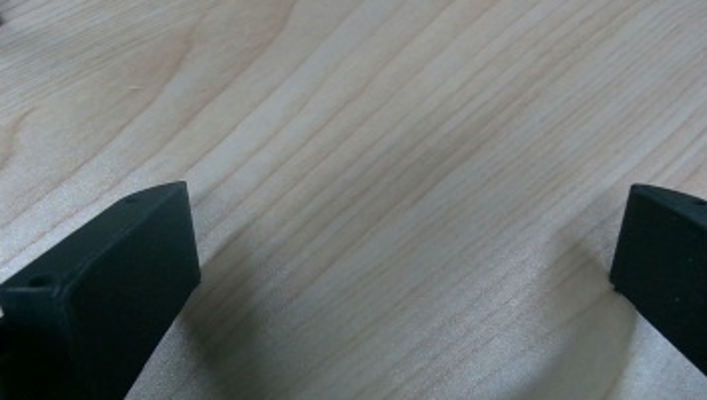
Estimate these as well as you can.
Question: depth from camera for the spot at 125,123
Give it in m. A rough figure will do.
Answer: 0.13 m.

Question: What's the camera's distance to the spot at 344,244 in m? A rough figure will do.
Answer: 0.11 m.

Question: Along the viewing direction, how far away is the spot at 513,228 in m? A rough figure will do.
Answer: 0.11 m.

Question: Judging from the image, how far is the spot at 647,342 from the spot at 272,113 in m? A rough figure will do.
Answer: 0.11 m.

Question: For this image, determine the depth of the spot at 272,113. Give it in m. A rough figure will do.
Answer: 0.13 m.

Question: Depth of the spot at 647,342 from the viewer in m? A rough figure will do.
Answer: 0.10 m.

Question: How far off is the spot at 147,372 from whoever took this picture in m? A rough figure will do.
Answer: 0.10 m.

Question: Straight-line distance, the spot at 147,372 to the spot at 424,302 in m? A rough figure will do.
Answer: 0.06 m.

